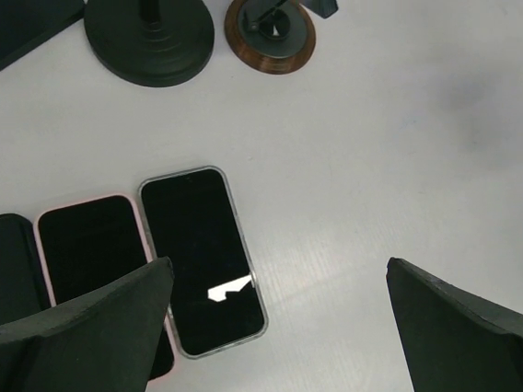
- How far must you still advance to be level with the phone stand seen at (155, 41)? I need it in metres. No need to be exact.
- about 0.24 meters
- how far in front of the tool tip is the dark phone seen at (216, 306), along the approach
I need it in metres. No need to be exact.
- about 0.05 meters
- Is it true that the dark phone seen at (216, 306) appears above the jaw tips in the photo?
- no
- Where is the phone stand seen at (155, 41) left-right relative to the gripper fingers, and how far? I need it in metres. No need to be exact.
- left: 0.11 meters
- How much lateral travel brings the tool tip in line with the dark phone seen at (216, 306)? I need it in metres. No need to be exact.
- left: 0.05 meters
